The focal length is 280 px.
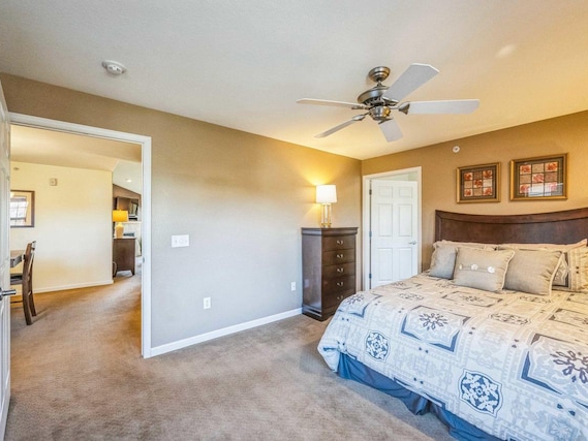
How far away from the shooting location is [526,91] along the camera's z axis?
2239mm

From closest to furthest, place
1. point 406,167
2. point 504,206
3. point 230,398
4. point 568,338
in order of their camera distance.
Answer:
point 568,338 < point 230,398 < point 504,206 < point 406,167

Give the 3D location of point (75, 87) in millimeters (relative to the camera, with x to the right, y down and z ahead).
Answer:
(-1739, -1067, 2291)

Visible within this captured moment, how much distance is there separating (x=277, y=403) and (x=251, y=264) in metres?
1.66

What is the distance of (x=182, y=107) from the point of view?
2678 mm

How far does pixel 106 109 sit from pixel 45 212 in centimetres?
400

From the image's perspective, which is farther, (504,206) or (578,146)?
(504,206)

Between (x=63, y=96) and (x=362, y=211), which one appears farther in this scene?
(x=362, y=211)

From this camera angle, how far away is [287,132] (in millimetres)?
3348

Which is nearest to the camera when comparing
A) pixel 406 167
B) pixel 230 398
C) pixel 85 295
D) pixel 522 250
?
pixel 230 398

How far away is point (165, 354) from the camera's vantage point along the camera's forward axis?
2.70 metres

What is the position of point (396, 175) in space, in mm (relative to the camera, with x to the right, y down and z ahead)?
(1598, -705, 4272)

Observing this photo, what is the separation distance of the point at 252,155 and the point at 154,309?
6.44 feet

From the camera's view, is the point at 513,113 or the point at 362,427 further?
the point at 513,113

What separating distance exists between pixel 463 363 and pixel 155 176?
9.36 ft

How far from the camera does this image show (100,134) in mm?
2454

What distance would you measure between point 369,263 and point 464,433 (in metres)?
3.07

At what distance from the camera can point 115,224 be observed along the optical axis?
7.44 m

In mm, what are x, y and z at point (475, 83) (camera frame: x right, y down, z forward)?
(1415, -1065, 2113)

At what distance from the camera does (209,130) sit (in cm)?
305

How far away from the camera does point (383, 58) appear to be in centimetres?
182

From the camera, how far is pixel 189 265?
2.93 meters

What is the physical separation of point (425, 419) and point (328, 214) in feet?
8.70
